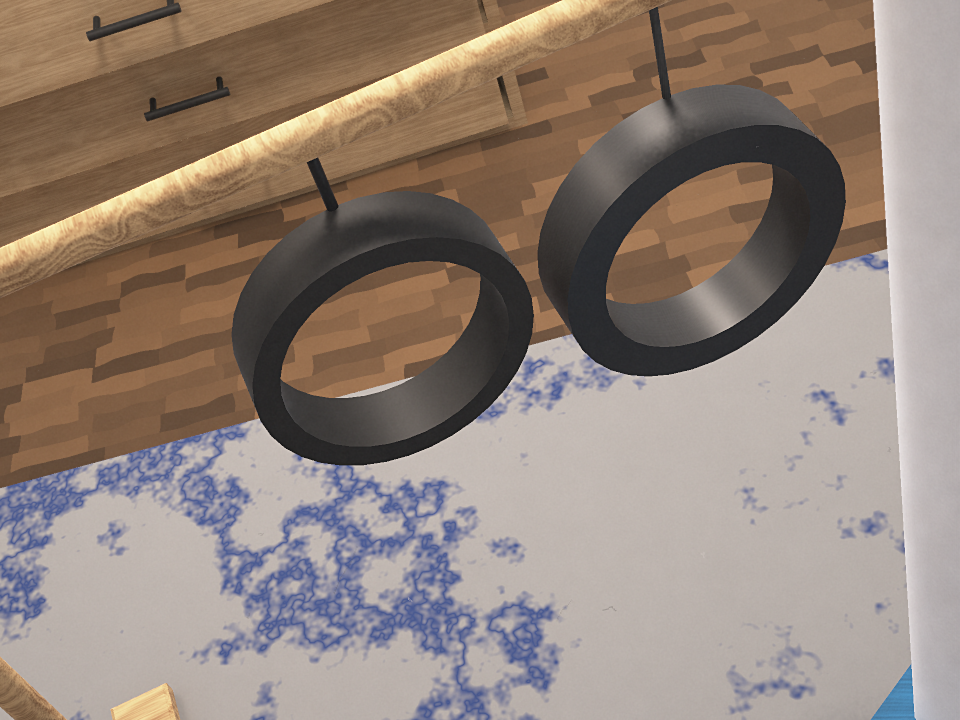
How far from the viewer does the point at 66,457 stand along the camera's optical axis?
1643 mm

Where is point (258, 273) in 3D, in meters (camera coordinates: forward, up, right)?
(0.403, 0.026, -0.067)

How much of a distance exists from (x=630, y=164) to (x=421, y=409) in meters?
0.110

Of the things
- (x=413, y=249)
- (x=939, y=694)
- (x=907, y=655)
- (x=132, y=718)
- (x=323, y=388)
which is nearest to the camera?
(x=939, y=694)

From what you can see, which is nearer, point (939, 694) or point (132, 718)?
point (939, 694)

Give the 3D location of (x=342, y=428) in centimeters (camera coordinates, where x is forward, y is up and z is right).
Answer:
(44.4, -2.3, -4.6)

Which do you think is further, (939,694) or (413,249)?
(413,249)

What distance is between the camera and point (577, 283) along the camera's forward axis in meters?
0.426

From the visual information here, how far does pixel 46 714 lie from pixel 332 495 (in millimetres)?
244

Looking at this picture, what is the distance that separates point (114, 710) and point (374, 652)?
0.131m

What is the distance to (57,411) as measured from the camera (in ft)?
5.569

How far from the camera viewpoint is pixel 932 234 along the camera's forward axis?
0.702ft

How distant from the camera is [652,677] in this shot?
0.620 m

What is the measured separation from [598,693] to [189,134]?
4.058ft

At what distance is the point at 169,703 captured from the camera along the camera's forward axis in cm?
65.6

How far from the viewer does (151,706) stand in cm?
65.6

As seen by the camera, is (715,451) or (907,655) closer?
(907,655)

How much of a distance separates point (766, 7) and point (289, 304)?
1.645 meters

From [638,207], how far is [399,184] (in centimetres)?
143.5

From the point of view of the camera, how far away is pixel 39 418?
1.697 metres

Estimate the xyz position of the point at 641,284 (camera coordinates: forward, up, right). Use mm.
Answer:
(1612, 91, 194)

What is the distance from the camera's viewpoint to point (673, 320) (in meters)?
0.477

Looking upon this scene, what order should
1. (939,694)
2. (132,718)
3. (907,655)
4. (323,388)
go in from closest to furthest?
(939,694) < (907,655) < (132,718) < (323,388)
